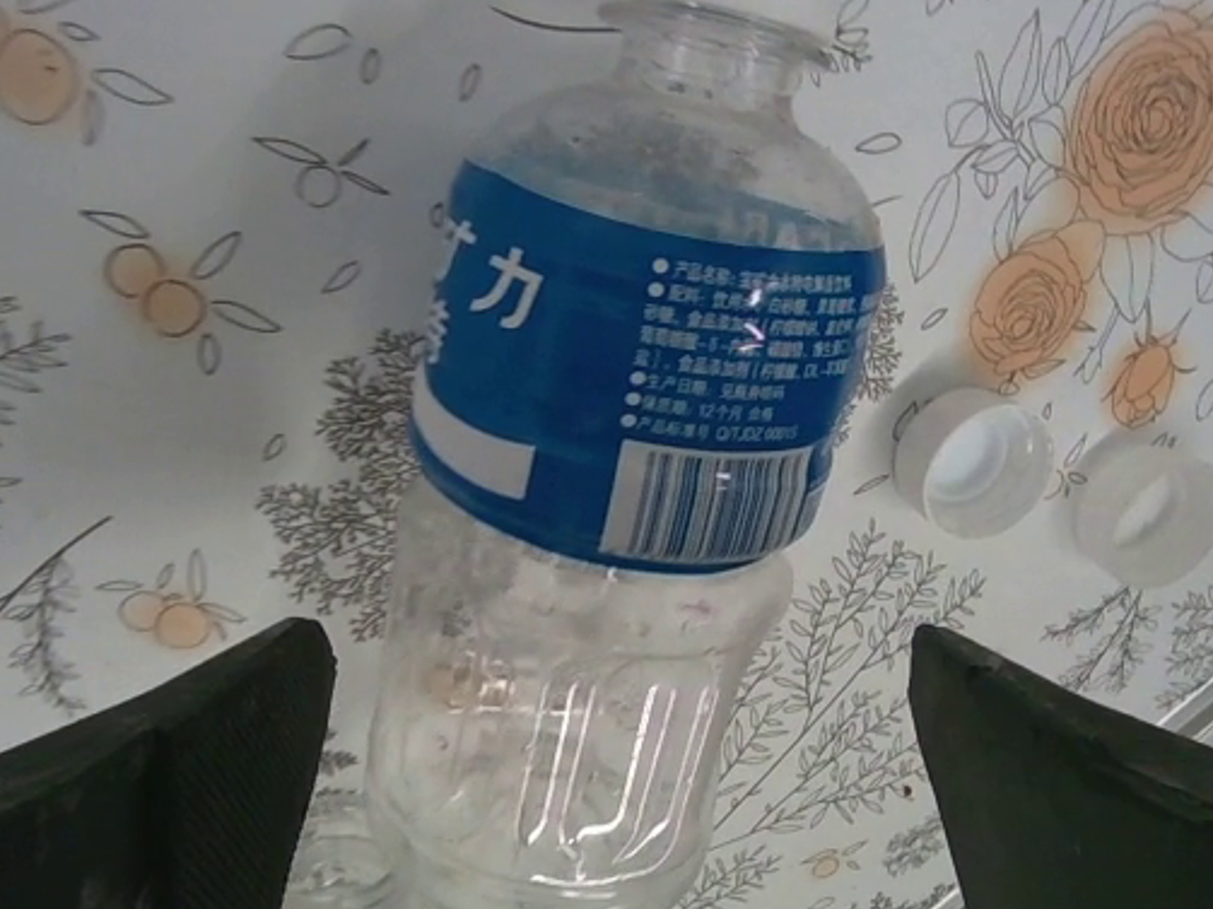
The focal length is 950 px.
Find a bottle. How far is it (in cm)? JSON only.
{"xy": [661, 273], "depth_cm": 11.1}
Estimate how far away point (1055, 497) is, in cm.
22.1
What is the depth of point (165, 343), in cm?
15.8
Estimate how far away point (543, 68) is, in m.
0.153
